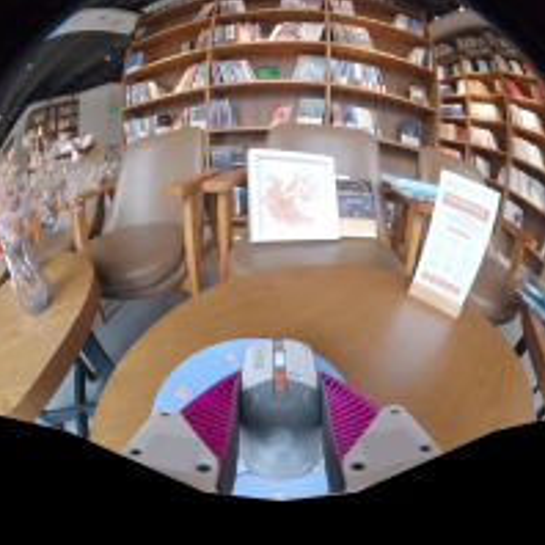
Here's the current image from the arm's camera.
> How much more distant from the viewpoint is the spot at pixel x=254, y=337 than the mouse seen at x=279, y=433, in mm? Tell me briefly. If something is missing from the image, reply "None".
Roughly 172 mm farther from the camera.
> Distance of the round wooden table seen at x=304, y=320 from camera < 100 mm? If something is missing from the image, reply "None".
no
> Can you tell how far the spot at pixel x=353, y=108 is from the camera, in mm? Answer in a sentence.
That's 1343 mm.
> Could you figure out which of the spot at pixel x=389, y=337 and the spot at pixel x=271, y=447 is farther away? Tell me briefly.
Probably the spot at pixel x=389, y=337.
